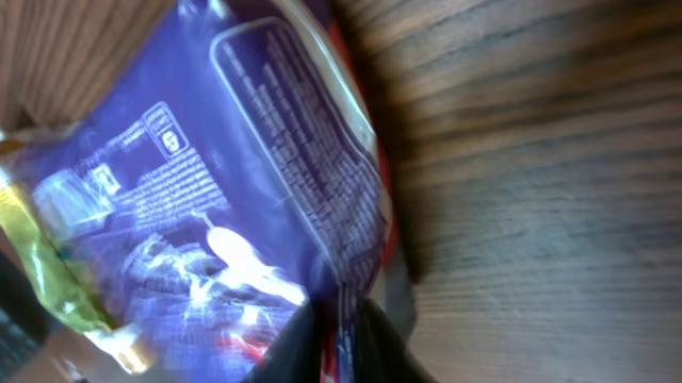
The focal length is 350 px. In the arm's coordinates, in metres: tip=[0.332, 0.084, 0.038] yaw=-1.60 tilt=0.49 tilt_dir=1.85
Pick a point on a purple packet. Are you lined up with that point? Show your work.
Purple packet: pixel (203, 182)
Going straight down, the gripper lands at: (396, 219)
Offset right in the image: about -0.038 m
Offset up in the image: about 0.034 m
Image right, in the arm's axes = (cos(yaw), sin(yaw)) = (cos(-1.60), sin(-1.60)) = (-0.029, -1.000)
Image up, in the arm's axes = (-sin(yaw), cos(yaw)) = (1.000, -0.029)
Move = offset right * image right + offset up * image up = -0.038 * (-0.029, -1.000) + 0.034 * (1.000, -0.029) = (0.035, 0.037) m
Target = tip + move = (0.332, 0.084) + (0.035, 0.037) = (0.367, 0.121) m
Distance to move = sqrt(0.035^2 + 0.037^2) = 0.051 m
Lined up (within 0.02 m)? 0.051 >= 0.02, so no
